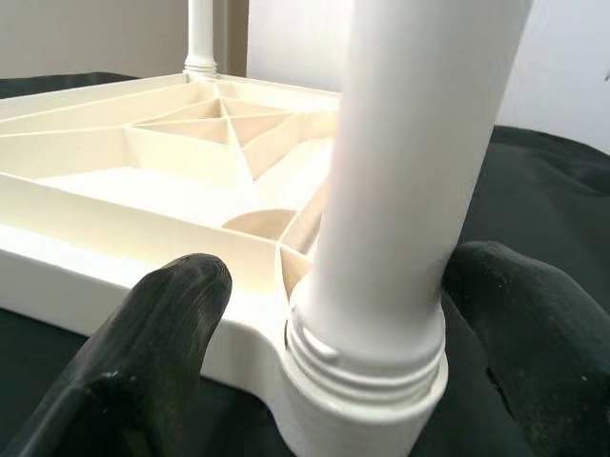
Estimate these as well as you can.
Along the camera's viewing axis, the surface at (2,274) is 5.2in out.
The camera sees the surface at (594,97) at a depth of 18.5in.
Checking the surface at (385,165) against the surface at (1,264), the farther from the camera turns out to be the surface at (1,264).
